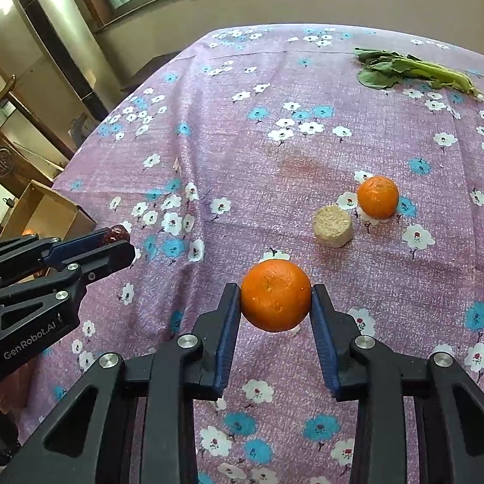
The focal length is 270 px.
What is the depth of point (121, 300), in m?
0.22
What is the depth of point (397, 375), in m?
0.06
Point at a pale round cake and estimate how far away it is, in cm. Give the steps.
Position in the image: (333, 225)
Edge pixels: (330, 205), (335, 248)
Apparent size = sqrt((335 - 330)^2 + (248 - 205)^2) = 43 px
Real size ≈ 3.3 cm
Distance from the camera = focal length * real size / apparent size = 270 * 3.3 / 43 = 20.7 cm
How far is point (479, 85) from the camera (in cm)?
27.0
